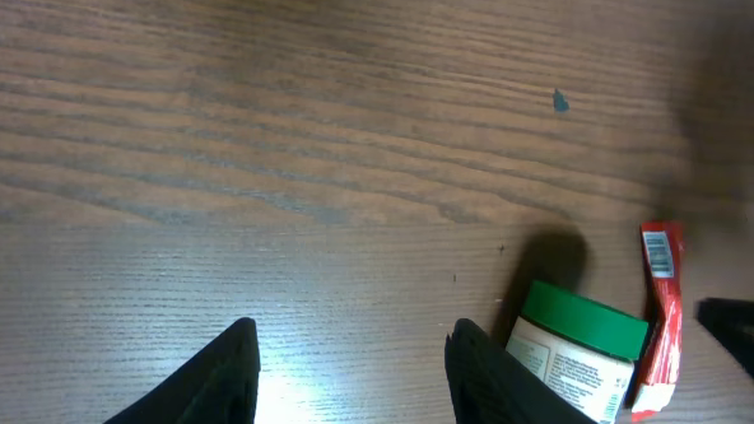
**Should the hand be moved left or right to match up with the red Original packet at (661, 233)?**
My answer: right.

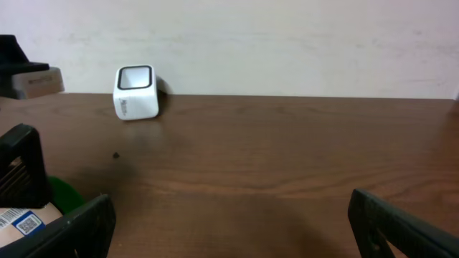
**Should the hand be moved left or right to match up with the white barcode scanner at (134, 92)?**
My answer: left.

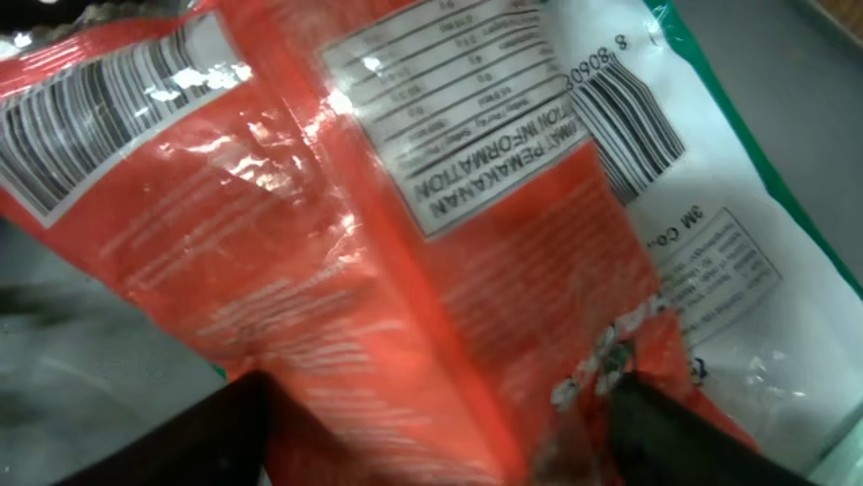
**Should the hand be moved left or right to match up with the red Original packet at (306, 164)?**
My answer: left.

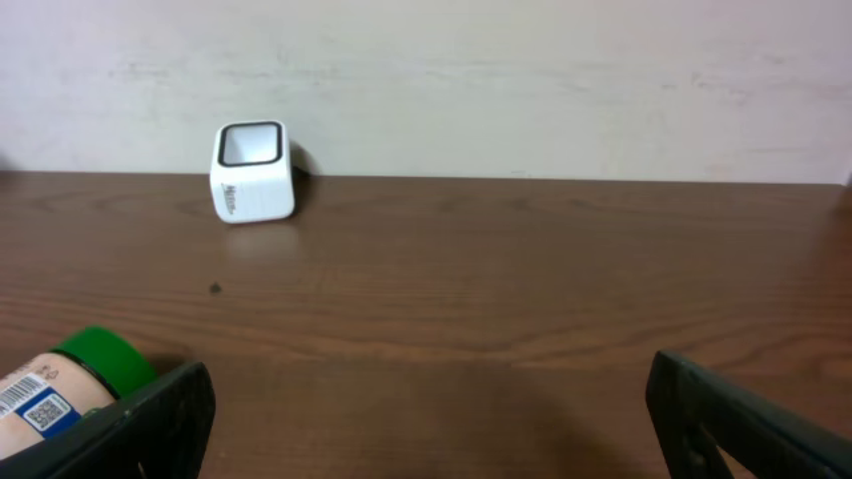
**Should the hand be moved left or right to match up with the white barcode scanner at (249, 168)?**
My answer: left.

